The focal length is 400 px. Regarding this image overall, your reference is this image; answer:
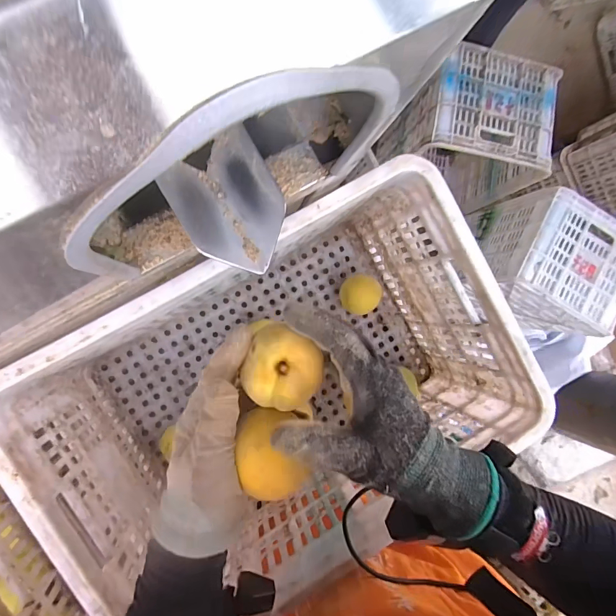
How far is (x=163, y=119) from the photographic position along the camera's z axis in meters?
0.140

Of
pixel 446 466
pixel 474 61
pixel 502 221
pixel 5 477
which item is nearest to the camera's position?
pixel 446 466

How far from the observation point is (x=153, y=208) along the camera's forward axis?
349 millimetres

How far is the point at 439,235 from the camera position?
48.1 centimetres

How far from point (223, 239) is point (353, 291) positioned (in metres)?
0.381

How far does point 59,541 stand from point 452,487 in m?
0.372

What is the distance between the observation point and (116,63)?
0.407ft

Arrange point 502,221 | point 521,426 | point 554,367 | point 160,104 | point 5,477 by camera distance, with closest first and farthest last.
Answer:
1. point 160,104
2. point 5,477
3. point 521,426
4. point 502,221
5. point 554,367

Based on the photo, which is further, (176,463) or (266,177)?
(266,177)

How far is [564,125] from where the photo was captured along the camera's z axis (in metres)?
1.925

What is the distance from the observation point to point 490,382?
0.564 metres

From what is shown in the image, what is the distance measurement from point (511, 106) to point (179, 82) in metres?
1.160

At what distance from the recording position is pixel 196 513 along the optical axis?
0.277m

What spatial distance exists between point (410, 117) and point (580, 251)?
0.612 m

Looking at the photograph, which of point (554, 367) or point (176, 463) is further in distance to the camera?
point (554, 367)

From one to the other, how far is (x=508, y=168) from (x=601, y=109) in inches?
38.13

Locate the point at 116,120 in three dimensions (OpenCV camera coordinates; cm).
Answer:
(-6.4, -6.3, 13.4)

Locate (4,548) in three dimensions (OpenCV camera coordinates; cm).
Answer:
(-33.5, 26.5, 44.2)

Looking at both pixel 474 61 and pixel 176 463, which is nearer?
pixel 176 463

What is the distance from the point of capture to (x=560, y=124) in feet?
6.364

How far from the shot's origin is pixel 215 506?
0.930 feet

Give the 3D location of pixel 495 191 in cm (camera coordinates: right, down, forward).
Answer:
(60.9, -37.9, 130.5)

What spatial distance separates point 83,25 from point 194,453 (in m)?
0.246
